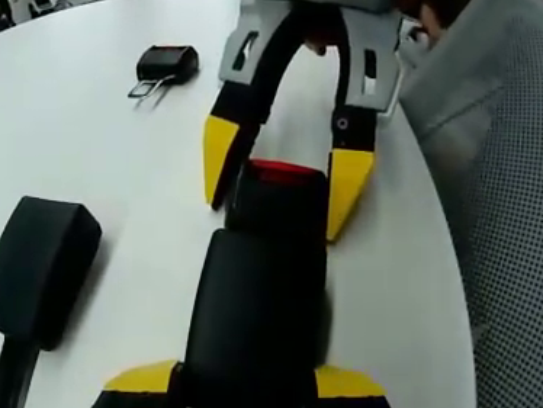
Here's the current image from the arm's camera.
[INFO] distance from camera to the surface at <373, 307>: 140 mm
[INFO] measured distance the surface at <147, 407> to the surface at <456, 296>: 160 mm
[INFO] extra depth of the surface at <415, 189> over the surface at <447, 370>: 74 mm
